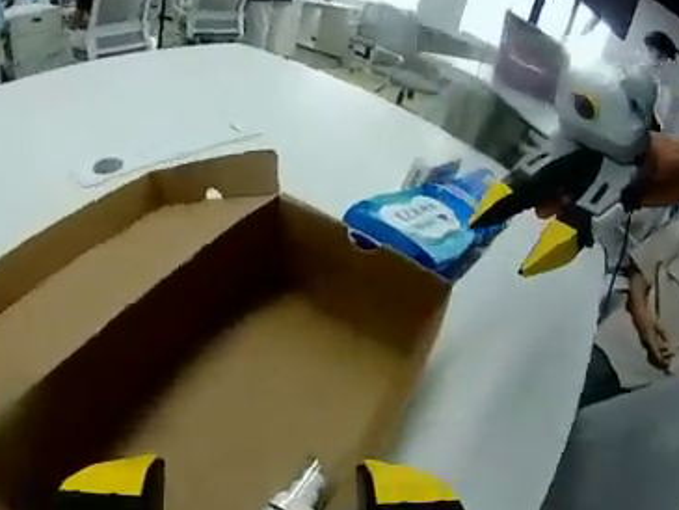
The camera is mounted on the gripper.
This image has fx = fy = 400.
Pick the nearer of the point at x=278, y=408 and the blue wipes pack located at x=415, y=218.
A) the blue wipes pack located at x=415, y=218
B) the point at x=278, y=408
B)
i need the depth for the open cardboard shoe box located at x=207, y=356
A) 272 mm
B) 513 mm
A)
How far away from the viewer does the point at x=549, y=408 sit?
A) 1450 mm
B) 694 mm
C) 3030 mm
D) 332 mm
D)
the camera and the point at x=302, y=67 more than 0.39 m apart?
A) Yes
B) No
A)
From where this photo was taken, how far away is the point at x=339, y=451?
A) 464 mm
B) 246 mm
B)
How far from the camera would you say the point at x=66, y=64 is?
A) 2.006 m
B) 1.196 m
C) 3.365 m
A)
